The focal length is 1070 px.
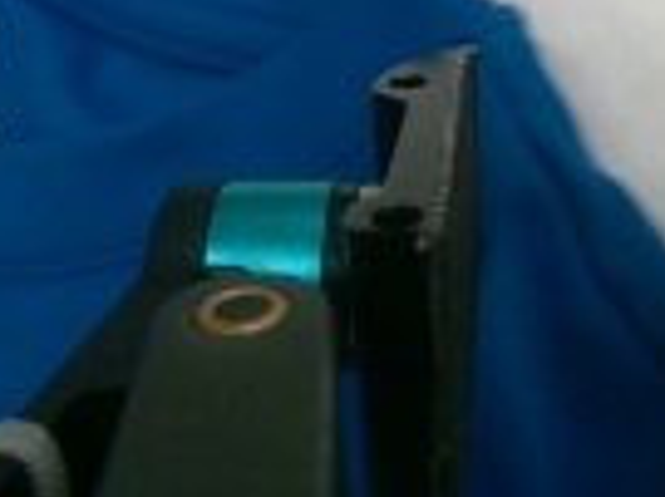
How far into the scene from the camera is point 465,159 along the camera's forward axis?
0.093 meters

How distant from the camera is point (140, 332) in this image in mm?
78

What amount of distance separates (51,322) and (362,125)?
4.2 cm

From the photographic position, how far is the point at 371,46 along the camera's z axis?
121mm

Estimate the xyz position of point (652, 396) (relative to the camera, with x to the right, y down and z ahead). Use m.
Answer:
(0.034, 0.016, 0.112)

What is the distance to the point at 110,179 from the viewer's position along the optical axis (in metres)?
0.129

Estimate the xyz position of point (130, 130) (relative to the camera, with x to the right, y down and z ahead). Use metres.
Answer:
(-0.023, -0.014, 0.130)

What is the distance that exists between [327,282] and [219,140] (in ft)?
0.151

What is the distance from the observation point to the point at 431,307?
76 mm

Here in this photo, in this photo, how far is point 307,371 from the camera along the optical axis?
0.066 m

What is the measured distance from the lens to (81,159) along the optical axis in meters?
0.135

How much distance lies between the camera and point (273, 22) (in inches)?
5.35

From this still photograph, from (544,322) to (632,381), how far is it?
1.1 centimetres

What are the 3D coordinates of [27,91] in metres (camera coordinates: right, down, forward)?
(-0.037, -0.020, 0.141)

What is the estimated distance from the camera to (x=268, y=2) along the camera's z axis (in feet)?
0.452
